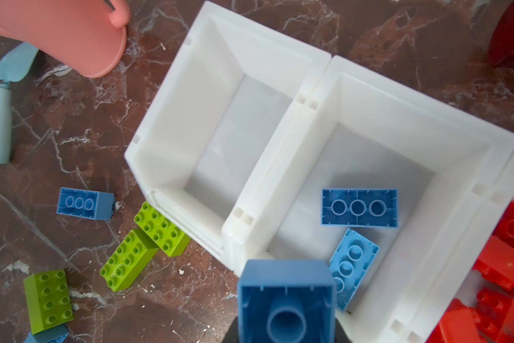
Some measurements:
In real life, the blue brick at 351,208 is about 6 centimetres long.
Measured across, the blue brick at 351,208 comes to 3 centimetres.
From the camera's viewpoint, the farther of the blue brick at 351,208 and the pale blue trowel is the pale blue trowel.
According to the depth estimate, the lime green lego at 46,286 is 28 centimetres from the camera.
